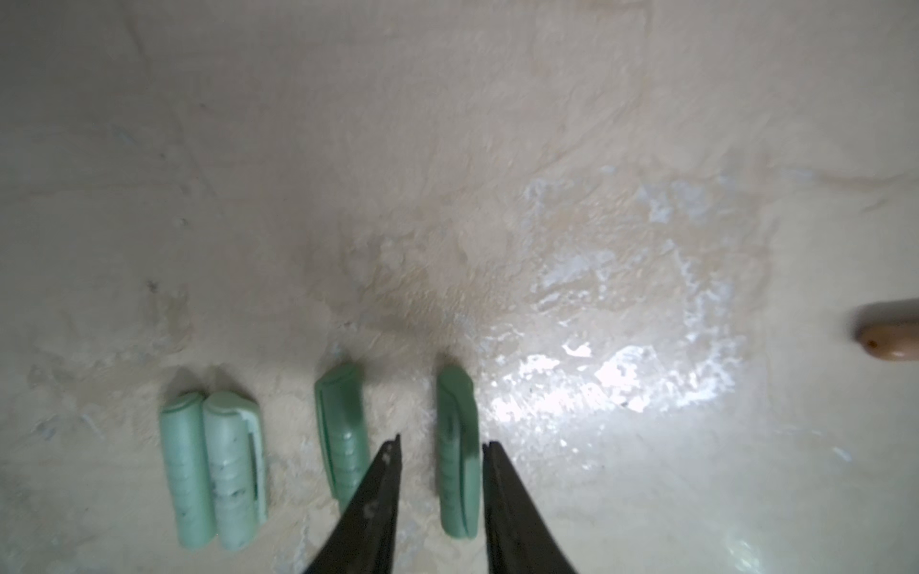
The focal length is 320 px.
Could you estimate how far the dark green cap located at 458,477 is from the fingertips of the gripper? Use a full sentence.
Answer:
The dark green cap located at 458,477 is located 0.8 in from the end effector's fingertips.
